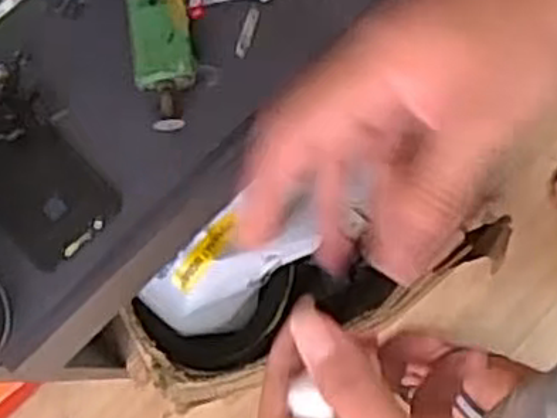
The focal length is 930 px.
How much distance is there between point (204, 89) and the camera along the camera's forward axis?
664 mm

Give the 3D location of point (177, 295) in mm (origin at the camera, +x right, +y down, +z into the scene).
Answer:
(-119, 102, 1124)

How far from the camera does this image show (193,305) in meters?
1.135

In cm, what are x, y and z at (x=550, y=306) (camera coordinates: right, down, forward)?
(40.9, 14.6, 140.2)

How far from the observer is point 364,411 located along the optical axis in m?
0.348

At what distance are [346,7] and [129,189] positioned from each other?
20.4cm

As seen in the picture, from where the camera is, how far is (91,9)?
681 mm

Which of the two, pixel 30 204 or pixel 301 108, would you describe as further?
pixel 30 204

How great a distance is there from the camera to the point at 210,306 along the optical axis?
1142 millimetres

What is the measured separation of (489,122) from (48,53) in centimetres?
41.9

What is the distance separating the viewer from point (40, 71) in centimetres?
67.7

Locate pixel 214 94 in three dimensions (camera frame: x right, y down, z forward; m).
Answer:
(-0.046, -0.082, 0.665)

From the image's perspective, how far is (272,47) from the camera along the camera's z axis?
0.671 m

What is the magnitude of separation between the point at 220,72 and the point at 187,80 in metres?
0.029

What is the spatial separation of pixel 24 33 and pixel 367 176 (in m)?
0.352

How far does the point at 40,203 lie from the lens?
64.6cm

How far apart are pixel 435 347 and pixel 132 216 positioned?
0.304m

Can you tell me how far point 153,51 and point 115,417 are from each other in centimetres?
86.4

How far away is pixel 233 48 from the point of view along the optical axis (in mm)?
668

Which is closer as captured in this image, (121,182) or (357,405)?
(357,405)
